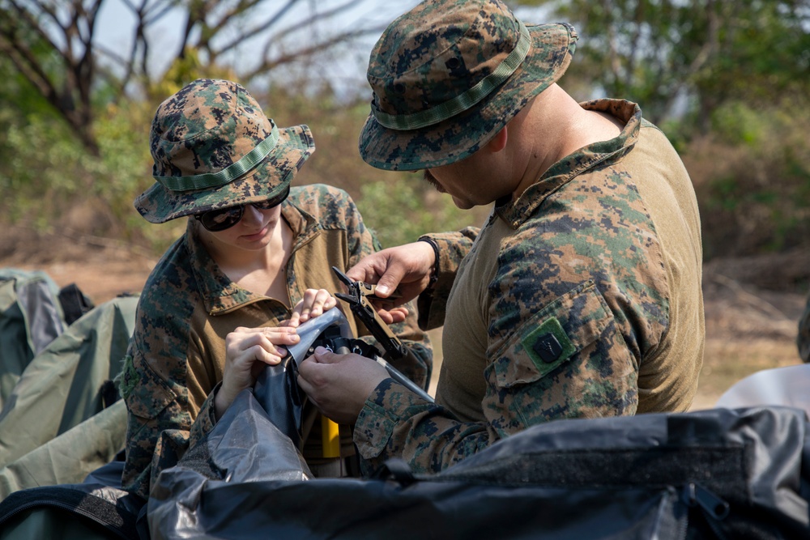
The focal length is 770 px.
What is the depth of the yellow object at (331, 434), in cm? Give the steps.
Opposite edges: (328, 418), (330, 458)
Physical span ≈ 11.7 cm
Span in the image = √((330 - 328)² + (458 - 418)²) = 40 px
Depth = focal length · physical span / span in the image = 770 · 11.7 / 40 = 225.2 cm
